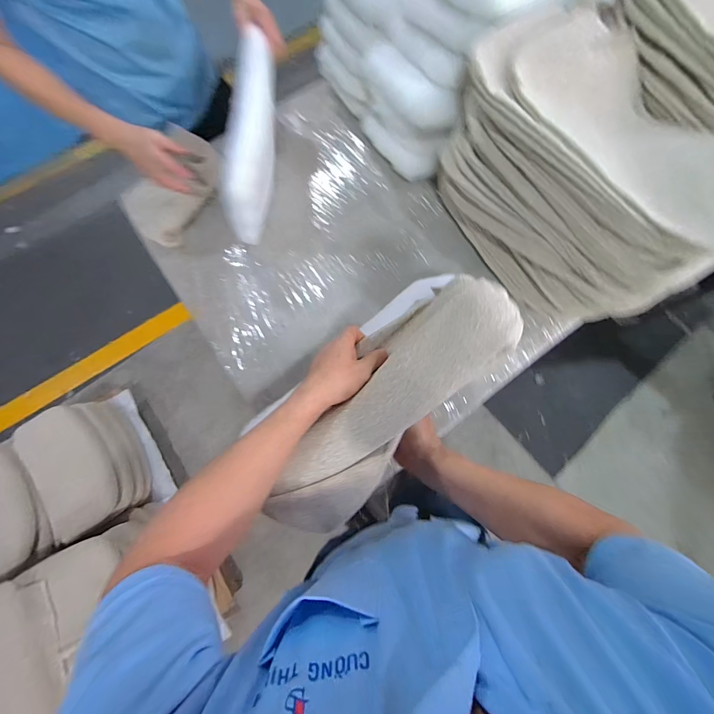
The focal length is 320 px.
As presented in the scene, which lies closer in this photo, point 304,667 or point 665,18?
point 304,667

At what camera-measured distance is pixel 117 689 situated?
0.662ft

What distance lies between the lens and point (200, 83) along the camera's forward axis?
34.89 inches

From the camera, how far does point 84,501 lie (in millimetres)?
1089

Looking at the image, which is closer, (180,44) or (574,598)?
(574,598)

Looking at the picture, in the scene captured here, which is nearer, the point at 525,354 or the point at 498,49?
the point at 498,49

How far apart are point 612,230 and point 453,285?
0.27m

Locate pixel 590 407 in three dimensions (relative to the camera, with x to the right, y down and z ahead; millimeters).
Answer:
(1038, 225, 1433)

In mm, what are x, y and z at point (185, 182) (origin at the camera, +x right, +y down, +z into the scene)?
(-411, -418, 773)

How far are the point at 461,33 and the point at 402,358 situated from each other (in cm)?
62.0

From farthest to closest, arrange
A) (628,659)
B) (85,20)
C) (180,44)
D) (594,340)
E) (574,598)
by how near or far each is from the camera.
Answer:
(594,340) > (180,44) > (85,20) > (574,598) > (628,659)

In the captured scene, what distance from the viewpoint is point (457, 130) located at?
25.24 inches

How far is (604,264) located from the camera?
0.53 m

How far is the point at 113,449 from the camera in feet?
3.98

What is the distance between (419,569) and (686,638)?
18.1 centimetres

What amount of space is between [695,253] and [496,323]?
1.092ft

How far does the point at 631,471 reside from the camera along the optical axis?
4.406ft

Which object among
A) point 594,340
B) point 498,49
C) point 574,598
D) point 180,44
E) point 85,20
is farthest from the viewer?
point 594,340

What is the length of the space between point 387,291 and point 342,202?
0.30 metres

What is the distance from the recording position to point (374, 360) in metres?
0.44

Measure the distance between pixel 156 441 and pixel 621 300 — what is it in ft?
5.52

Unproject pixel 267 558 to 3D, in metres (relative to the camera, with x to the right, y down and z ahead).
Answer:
(-0.369, 0.834, 1.336)

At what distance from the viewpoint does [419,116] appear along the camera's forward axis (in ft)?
2.29
